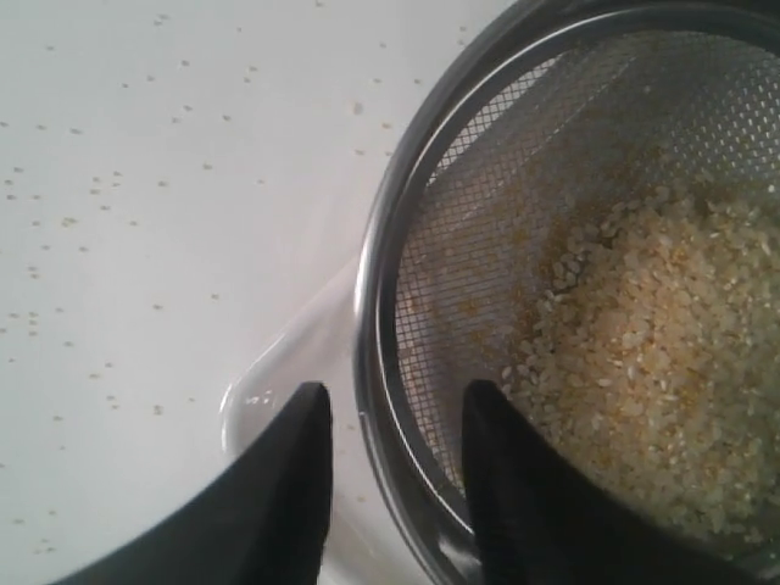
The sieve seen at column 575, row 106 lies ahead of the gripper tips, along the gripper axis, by one hundred four millimetres.
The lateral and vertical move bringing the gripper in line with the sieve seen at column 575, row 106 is sixty millimetres to the right and fifty-one millimetres up.
